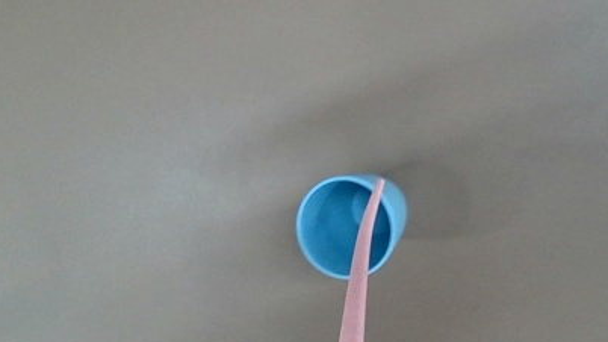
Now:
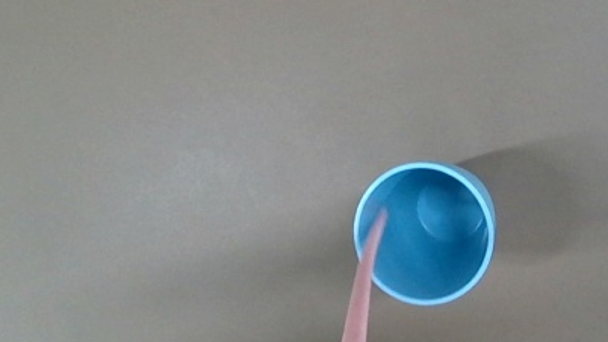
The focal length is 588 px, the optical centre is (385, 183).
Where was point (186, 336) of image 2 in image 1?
[175, 321]
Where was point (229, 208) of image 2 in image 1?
[205, 215]
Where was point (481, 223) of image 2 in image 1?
[400, 217]
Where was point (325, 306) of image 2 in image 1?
[285, 289]
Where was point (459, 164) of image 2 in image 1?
[382, 173]
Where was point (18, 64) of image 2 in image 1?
[25, 105]
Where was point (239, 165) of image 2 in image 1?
[211, 181]
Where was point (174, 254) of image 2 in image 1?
[162, 255]
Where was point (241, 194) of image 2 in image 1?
[214, 204]
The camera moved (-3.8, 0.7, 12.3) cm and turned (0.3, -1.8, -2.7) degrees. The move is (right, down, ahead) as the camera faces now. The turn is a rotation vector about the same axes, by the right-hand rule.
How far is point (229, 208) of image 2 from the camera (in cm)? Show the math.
In image 1: (205, 215)
Lens distortion: small
Without the rotation = (205, 215) rotated by (-0.3, 1.8, 2.7) degrees = (224, 210)
Parallax in x = 224 - 229 = -5 px, too small to triangulate
Estimated depth ≈ 47.2 cm
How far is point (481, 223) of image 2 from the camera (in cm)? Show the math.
In image 1: (400, 217)
Lens distortion: small
Without the rotation = (400, 217) rotated by (-0.3, 1.8, 2.7) degrees = (417, 221)
Parallax in x = 417 - 481 = -64 px
Pixels from centre = 417 - 385 = 32 px
Depth = (focal length * move right - pixels from centre * move ahead) / parallax = (588 * (-3.8) - 32 * 12.3) / (-64) = (-2234.4 - 393.6) / (-64) = -2628 / (-64) = 41.1 cm
